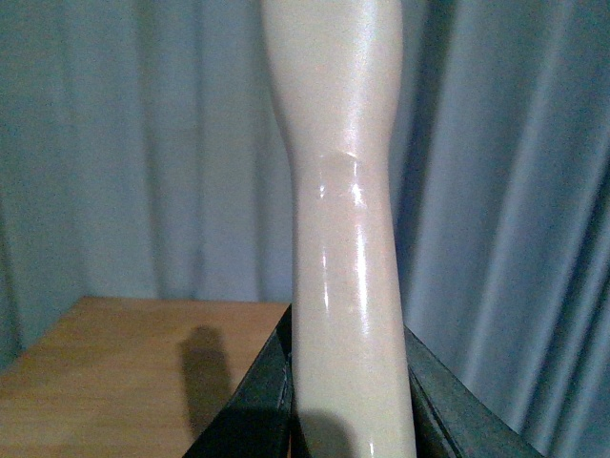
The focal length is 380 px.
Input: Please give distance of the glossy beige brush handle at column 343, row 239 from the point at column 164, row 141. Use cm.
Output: Approx. 58.6 cm
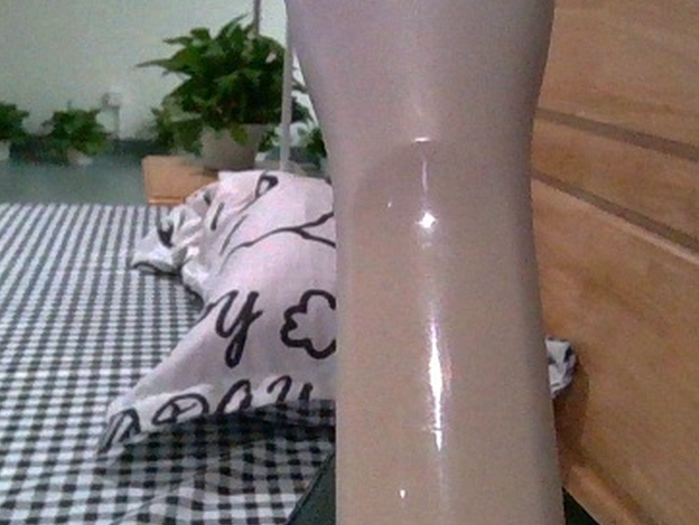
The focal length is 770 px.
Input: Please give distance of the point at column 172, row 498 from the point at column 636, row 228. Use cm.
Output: Approx. 44.0 cm
